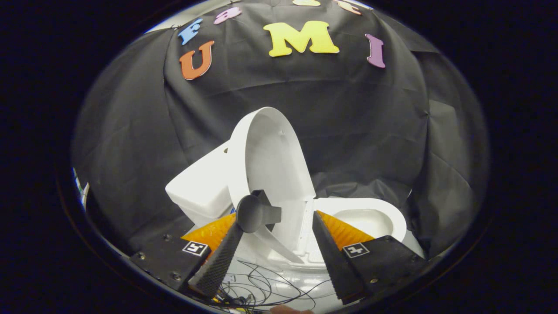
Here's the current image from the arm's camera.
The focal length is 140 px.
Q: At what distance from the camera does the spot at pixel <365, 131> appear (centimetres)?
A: 78.4 centimetres
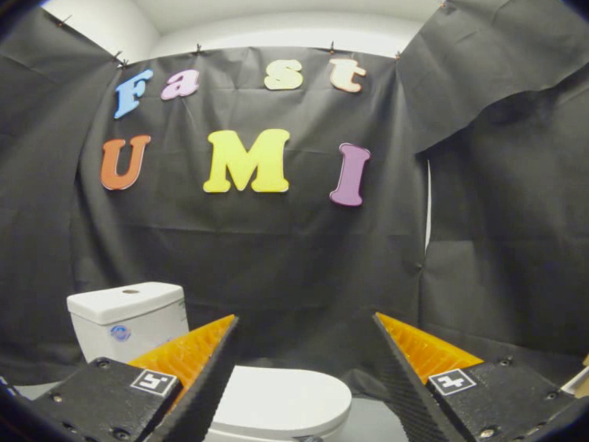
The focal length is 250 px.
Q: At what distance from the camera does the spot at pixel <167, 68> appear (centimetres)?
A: 112.4 centimetres
